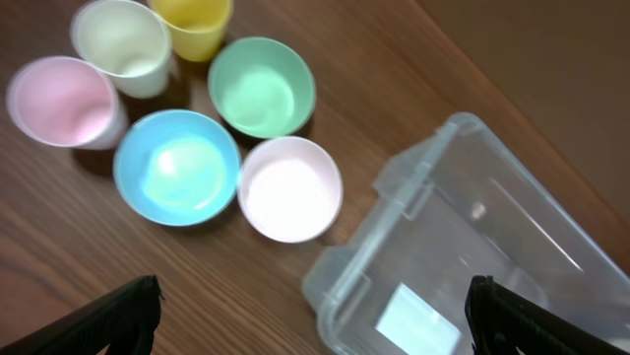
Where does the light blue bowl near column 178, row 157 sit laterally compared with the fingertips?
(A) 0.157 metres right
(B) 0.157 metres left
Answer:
(B)
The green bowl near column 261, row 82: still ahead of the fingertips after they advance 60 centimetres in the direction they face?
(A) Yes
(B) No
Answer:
(B)
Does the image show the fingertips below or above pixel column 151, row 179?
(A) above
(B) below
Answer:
(B)
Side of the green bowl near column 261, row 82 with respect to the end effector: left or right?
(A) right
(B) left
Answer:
(B)
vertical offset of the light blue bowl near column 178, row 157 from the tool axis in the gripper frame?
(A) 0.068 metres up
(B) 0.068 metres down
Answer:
(B)
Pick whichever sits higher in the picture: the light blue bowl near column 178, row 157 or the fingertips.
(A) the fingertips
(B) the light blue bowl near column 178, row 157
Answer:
(B)
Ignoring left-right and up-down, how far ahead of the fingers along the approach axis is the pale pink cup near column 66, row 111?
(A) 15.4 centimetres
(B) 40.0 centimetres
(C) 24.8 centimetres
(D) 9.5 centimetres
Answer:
(C)
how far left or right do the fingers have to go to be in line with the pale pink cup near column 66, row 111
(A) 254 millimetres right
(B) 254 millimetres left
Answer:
(B)
